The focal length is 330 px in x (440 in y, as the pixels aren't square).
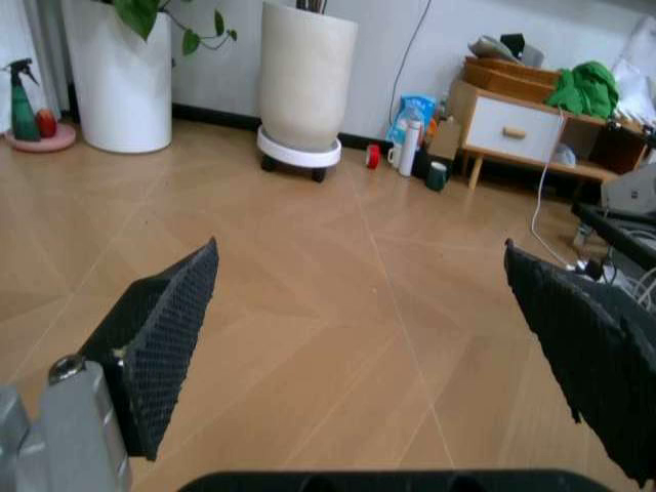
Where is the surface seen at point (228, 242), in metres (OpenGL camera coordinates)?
(-0.295, 0.013, -1.003)

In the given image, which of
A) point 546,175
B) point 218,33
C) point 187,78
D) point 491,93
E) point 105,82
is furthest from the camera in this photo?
point 546,175

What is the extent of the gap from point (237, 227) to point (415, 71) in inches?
48.46

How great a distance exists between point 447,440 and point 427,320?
290 millimetres

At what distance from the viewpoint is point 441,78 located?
179.6 cm

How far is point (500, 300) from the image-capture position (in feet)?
3.389

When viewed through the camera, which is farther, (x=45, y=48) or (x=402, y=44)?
(x=402, y=44)

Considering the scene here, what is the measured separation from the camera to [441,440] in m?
0.648

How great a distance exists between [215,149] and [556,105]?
1.665 metres

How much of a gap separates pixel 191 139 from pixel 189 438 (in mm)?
1249

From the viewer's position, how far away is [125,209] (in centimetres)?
103.5

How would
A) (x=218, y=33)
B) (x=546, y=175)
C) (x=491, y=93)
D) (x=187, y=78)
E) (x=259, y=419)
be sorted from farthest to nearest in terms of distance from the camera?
(x=546, y=175) > (x=187, y=78) > (x=491, y=93) > (x=218, y=33) > (x=259, y=419)

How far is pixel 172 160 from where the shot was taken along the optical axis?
1.360 meters

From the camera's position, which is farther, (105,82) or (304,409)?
(105,82)

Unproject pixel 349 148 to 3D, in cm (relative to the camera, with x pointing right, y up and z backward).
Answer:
(13.5, 42.8, -189.3)

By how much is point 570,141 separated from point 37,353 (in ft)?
7.888

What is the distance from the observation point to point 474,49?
5.300ft

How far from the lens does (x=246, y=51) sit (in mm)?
1690

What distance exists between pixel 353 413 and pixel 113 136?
1.234 meters

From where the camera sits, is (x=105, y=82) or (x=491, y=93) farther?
(x=491, y=93)

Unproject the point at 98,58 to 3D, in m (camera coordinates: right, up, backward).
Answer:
(-0.821, 0.514, -1.186)

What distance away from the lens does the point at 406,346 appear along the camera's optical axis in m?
0.815

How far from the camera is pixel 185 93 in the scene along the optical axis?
174.0 cm
